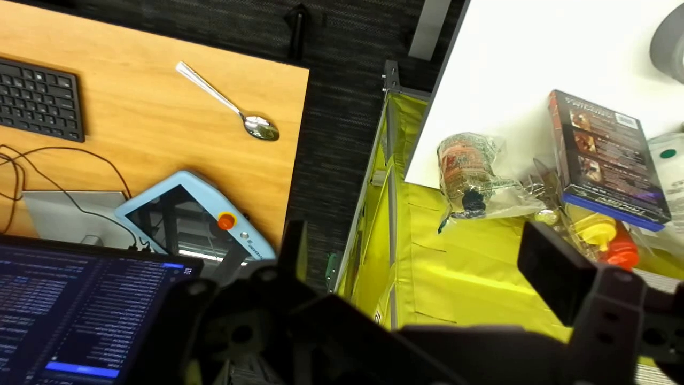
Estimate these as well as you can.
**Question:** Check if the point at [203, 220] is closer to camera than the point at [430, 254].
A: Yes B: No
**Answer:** B

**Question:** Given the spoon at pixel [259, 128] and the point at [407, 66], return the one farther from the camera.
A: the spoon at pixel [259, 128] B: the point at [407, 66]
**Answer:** B

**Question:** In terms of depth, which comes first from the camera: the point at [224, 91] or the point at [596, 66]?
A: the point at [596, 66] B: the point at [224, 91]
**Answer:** A

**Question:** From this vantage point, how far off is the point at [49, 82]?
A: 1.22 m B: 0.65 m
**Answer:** B

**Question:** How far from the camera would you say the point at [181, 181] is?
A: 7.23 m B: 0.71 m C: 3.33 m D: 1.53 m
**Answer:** B

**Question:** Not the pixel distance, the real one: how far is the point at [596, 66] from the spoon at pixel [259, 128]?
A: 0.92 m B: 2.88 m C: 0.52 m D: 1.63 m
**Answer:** C

